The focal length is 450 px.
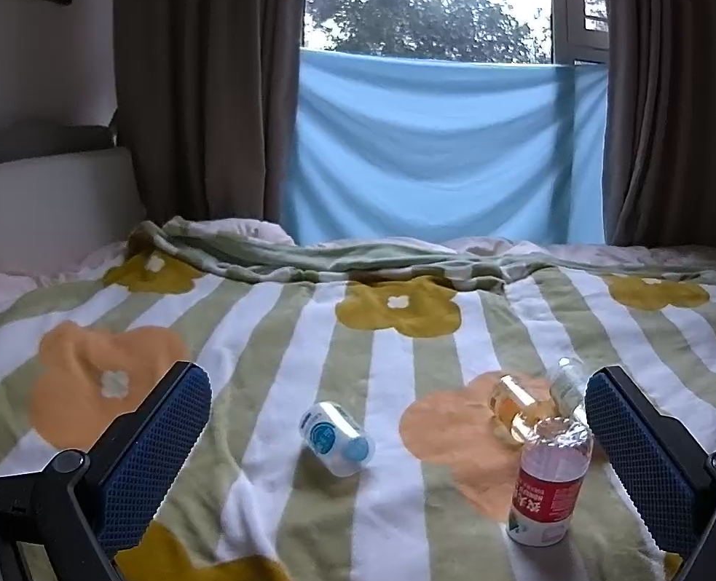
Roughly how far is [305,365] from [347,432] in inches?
8.60

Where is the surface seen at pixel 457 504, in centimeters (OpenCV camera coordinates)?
(9.5, 21.9, 41.2)

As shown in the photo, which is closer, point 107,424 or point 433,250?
point 107,424

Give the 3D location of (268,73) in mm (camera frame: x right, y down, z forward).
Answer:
(-261, -592, 1131)

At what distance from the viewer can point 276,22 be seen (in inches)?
42.26

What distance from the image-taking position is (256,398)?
23.31 inches

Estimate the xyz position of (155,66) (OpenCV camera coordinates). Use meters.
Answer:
(-0.621, -0.640, 1.122)

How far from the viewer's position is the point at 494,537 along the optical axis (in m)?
0.366

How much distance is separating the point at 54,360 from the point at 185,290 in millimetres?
339

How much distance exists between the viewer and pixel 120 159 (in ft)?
3.774

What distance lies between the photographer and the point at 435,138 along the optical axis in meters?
1.335

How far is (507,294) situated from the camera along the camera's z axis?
0.882 m

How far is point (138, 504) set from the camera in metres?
0.081

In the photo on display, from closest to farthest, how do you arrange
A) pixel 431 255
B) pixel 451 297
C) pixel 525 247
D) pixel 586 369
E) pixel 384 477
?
1. pixel 384 477
2. pixel 586 369
3. pixel 451 297
4. pixel 431 255
5. pixel 525 247

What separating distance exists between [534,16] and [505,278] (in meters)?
0.938

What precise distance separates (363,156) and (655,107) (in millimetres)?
933

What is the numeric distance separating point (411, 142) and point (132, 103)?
2.919 ft

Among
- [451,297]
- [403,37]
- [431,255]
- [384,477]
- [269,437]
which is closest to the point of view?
[384,477]

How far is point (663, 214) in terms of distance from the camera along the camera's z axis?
1.204m

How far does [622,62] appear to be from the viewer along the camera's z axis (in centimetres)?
105.7

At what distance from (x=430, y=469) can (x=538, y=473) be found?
0.512 feet

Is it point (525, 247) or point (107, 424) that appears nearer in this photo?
point (107, 424)
